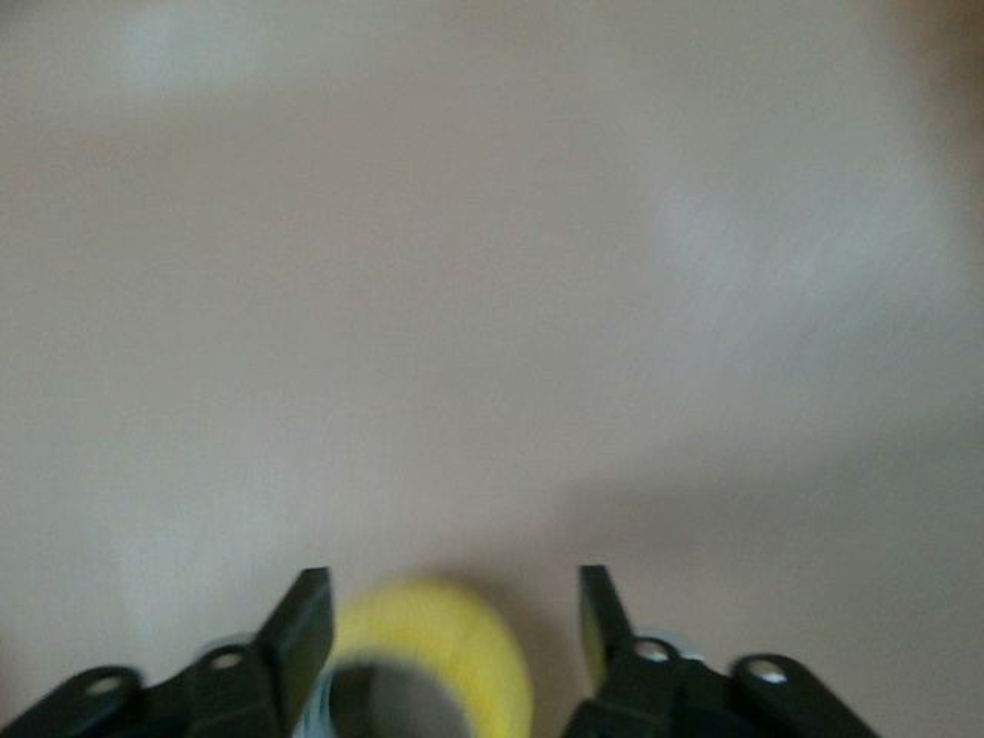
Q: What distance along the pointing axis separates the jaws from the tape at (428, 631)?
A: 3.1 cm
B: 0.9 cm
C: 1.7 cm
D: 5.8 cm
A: D
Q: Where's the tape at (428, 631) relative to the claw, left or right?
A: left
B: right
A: A
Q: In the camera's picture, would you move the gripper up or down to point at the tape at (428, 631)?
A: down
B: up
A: A
